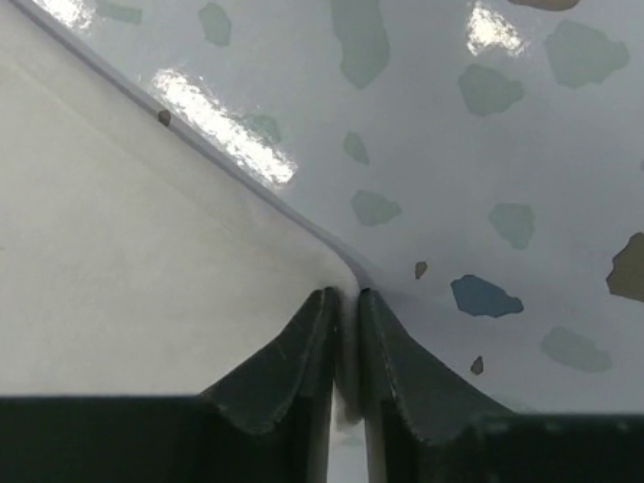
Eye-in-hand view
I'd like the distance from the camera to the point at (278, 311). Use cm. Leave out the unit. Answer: 15.6
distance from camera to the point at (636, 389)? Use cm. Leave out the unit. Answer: 15.4
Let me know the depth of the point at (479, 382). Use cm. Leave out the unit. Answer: 15.9
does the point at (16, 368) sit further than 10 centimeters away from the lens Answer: Yes
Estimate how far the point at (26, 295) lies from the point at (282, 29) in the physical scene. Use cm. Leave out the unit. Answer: 10.4
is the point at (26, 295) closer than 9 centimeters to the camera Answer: No
